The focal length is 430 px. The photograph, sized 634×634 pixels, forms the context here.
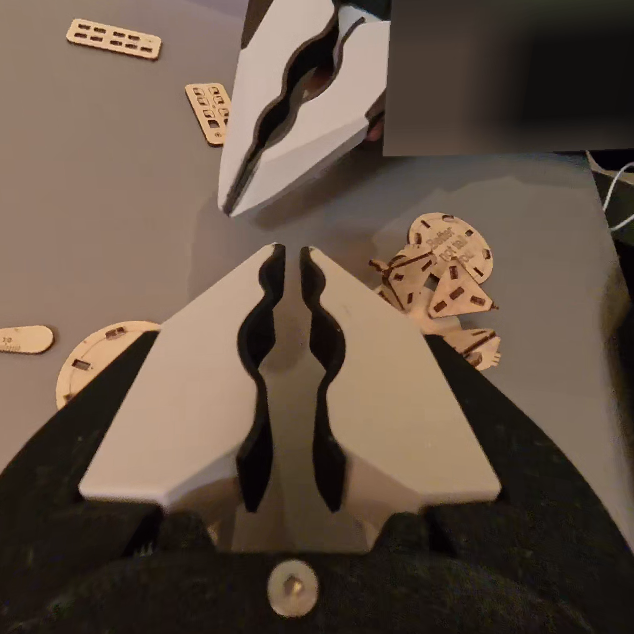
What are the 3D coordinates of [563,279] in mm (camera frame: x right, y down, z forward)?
(150, -24, 270)

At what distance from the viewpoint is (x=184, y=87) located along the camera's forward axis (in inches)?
10.26

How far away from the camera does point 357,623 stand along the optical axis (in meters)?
0.05

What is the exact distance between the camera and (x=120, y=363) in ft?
0.28

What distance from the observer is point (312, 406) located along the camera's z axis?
0.19m

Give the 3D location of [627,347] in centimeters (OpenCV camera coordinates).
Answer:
(17.2, 1.6, 24.8)

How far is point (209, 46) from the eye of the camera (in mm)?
287

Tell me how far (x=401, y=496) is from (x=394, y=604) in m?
0.02

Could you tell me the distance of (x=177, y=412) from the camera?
77 mm

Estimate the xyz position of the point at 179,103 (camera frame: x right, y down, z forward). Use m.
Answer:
(-0.084, -0.130, 0.252)

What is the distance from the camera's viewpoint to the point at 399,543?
0.06 m

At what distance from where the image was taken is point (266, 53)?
0.539 feet

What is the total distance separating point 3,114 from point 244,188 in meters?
0.15

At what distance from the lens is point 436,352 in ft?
0.30
